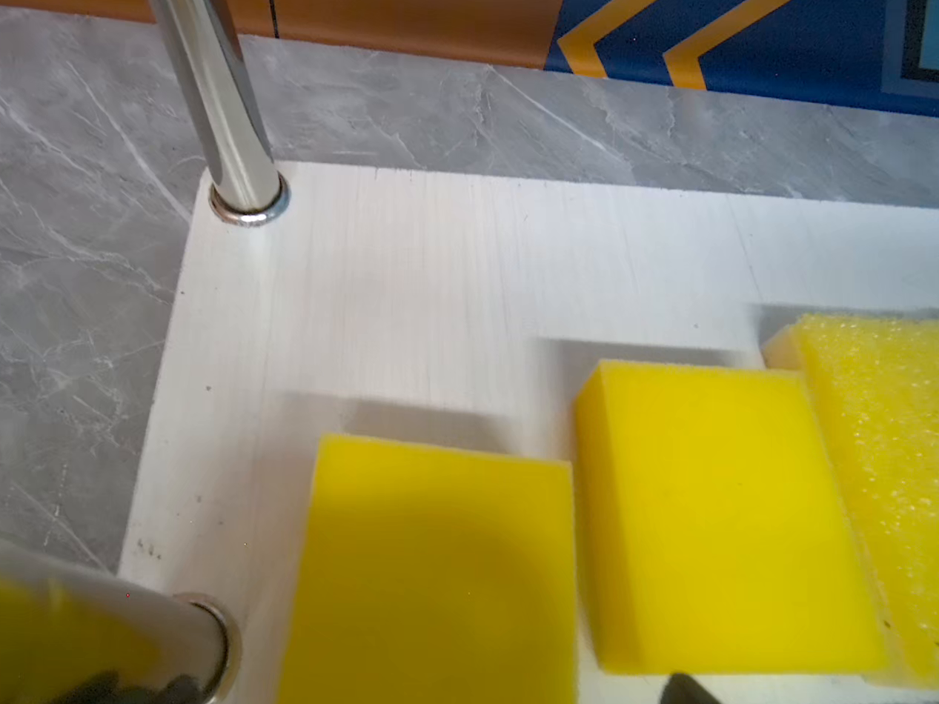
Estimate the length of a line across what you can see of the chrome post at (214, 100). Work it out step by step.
Physical size ≈ 2.0 cm
Opposite edges: (190, 108), (251, 90)
Size in the image = sqrt((251 - 190)^2 + (108 - 90)^2) = 64 px
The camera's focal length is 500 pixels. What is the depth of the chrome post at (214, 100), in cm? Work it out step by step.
Depth = focal length * physical size / size in the image = 500 * 2.0 / 64 = 15.6 cm
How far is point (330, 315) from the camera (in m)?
0.18
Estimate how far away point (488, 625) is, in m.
0.12
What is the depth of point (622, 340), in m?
0.19
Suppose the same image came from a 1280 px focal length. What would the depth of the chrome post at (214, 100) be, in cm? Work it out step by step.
Depth = focal length * physical size / size in the image = 1280 * 2.0 / 64 = 40.0 cm
